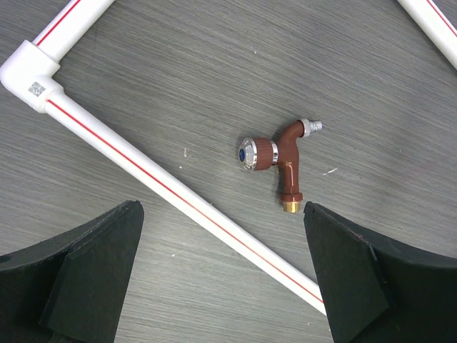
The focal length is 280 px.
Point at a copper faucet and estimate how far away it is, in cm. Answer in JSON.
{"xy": [259, 153], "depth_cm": 30.1}
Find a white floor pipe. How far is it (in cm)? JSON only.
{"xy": [425, 13], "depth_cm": 35.6}
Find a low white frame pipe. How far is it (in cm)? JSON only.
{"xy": [27, 73], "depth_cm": 25.2}
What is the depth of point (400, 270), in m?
0.068
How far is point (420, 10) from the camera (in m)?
0.356
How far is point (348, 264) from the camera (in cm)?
9.6
